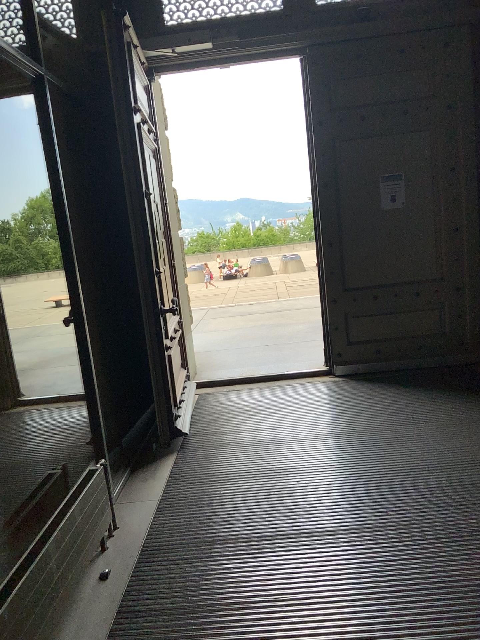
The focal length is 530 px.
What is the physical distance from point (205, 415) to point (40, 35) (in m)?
2.82

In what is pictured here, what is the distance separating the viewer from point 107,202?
4.13m

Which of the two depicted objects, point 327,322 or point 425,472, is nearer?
point 425,472

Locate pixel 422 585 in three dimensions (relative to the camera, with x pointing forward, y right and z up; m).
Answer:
(2.09, 0.71, -1.05)

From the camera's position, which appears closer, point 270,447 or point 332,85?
point 270,447

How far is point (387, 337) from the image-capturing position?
4898 mm

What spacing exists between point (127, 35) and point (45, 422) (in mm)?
2599

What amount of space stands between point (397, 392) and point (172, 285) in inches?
85.7

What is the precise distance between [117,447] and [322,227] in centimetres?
260

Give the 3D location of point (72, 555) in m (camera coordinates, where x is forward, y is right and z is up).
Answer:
(2.13, -0.67, -0.95)

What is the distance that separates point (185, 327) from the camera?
493cm

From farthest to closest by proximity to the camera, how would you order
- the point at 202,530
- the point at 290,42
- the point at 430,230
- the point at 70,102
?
the point at 430,230 > the point at 290,42 > the point at 70,102 > the point at 202,530

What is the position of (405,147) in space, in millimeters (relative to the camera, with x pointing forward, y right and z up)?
(4645, 1431, 1488)

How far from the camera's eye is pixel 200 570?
2.33m

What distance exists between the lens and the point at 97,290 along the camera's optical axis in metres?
4.00

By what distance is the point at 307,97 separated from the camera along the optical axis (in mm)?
4691

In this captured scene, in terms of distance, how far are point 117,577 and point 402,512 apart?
1366 mm

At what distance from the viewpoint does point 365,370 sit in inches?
194

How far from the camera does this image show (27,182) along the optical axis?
3.63 meters

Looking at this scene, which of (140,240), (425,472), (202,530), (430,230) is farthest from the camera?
(430,230)

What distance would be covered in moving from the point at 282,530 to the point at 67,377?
187 cm

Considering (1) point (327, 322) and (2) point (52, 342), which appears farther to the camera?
(1) point (327, 322)

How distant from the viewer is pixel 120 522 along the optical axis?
9.12 feet
